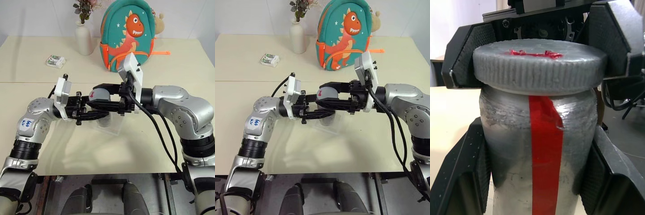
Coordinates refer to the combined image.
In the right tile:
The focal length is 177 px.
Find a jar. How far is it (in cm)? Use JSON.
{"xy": [538, 148], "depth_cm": 5.8}
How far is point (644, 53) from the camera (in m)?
0.055
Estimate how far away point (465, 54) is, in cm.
6.4
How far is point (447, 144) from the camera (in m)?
0.325
